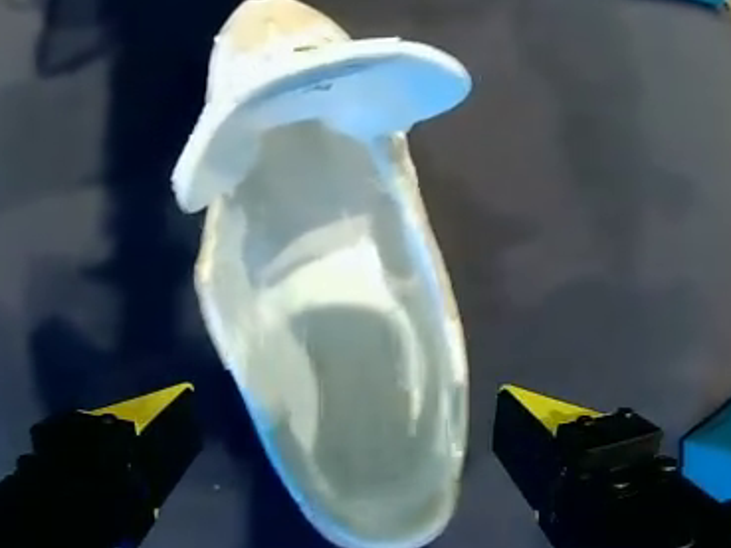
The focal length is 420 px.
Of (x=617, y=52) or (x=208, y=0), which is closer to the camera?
(x=208, y=0)

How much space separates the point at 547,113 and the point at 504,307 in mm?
142

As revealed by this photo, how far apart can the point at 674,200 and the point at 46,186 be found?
0.480 metres

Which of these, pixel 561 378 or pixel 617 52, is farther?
pixel 617 52

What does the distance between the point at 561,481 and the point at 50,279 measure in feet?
0.986

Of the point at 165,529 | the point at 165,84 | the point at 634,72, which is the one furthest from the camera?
the point at 634,72

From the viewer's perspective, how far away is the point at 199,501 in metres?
0.221

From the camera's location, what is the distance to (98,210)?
23.4 centimetres

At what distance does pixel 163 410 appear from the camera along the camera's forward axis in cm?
8.6

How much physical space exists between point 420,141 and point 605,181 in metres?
0.140

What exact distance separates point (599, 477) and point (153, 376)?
0.239 metres

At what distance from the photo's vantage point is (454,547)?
0.229 meters

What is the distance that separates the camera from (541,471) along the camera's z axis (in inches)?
3.14

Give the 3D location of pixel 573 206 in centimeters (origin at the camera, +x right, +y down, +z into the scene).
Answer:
(14.2, -4.3, 25.6)

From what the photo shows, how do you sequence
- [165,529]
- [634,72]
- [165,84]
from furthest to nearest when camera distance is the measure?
1. [634,72]
2. [165,84]
3. [165,529]

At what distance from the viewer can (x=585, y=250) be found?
25.4cm

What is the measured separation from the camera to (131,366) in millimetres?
226

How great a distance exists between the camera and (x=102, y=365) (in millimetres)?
225

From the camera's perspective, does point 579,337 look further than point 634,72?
No

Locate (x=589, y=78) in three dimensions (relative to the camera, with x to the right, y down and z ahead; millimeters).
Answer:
(179, -150, 269)

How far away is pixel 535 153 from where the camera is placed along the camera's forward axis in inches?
10.16

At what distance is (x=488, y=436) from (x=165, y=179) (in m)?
0.259

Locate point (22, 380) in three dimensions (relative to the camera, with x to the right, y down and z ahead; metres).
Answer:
(-0.243, 0.083, 0.217)
